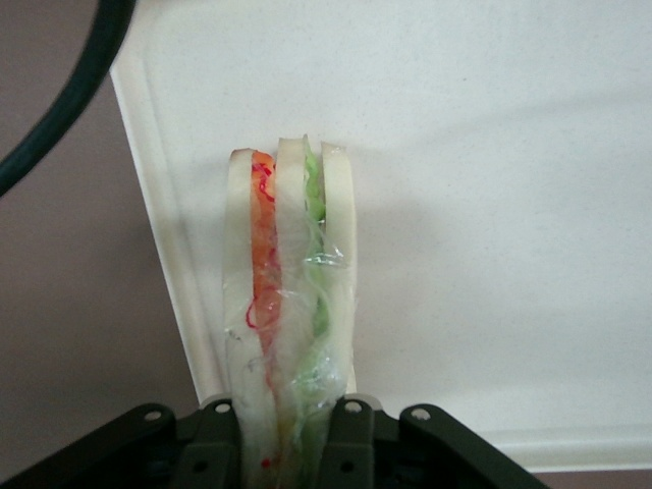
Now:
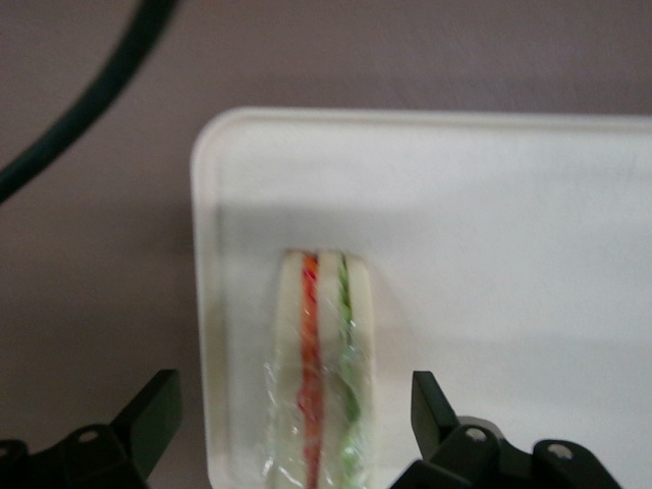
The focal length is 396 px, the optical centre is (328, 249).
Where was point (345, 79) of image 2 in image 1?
out of view
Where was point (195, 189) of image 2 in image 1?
[123, 103]
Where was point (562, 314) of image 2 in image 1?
[588, 167]
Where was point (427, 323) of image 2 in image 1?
[425, 212]
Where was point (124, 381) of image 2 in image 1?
[100, 351]
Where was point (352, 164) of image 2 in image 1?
[299, 30]
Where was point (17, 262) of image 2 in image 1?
out of view
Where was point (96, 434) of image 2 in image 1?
on the gripper
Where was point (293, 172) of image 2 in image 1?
[232, 56]
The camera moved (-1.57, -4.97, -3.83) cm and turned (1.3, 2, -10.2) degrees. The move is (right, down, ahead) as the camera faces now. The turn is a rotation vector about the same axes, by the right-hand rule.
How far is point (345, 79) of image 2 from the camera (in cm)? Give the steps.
Same point in image 1: out of view, so can't triangulate
Depth by eye ≈ 21.0 cm
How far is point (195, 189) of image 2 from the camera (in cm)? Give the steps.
Same point in image 1: (123, 103)
Lens distortion: small
With the camera's turn undone = (123, 103) rotated by (-1.3, -2, 10.2) degrees = (136, 75)
Disparity in y = 75 - 189 = -114 px
Pixels from centre = 75 - 249 = -174 px
Depth = (focal length · move down - pixels from centre · move ahead) / disparity = (396 · (-4.97) - (-174) · (-3.83)) / (-114) = (-1968.12 - 666.42) / (-114) = -2634.54 / (-114) = 23.1 cm
